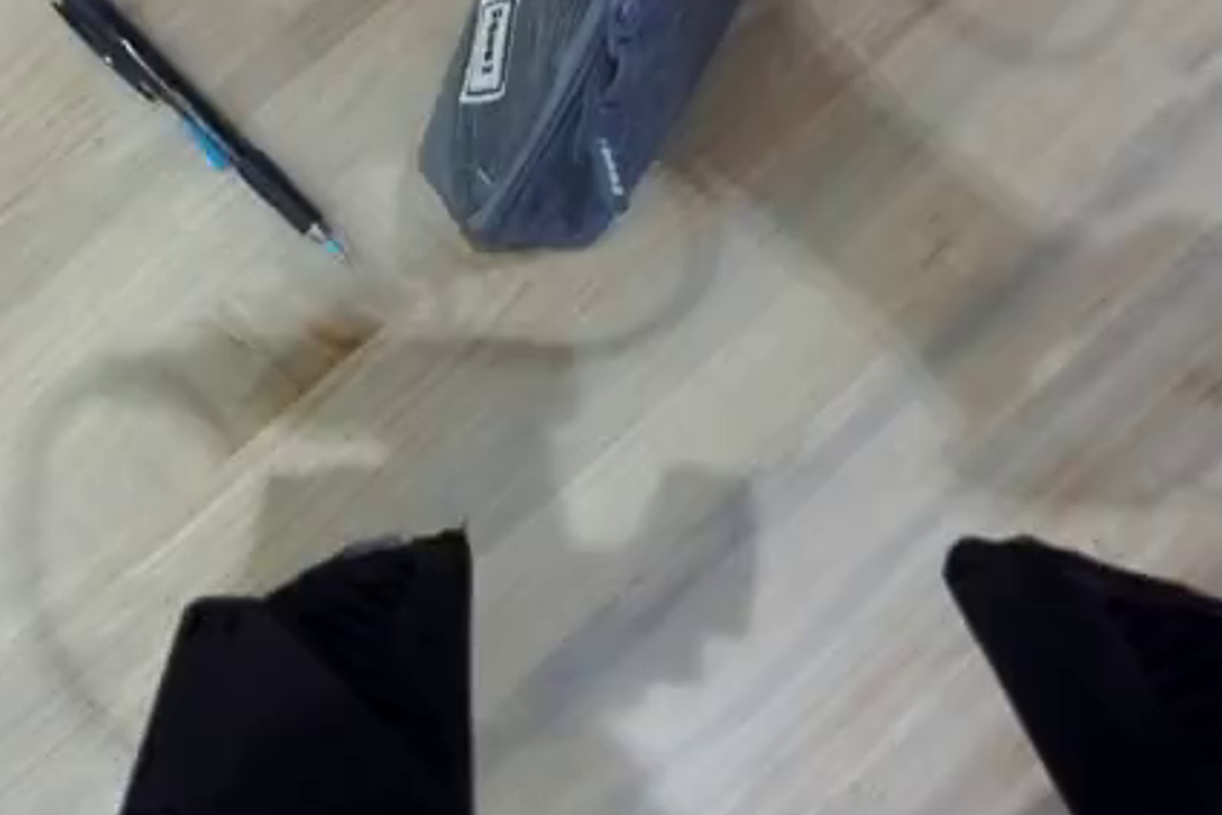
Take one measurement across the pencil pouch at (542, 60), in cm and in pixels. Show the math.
Physical span ≈ 7.8 cm
Edges: (468, 21), (669, 127)
Span in pixels = sqrt((669 - 468)^2 + (127 - 21)^2) = 227 px
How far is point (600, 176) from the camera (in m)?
0.356
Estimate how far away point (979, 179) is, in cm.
42.7
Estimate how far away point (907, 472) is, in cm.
42.5
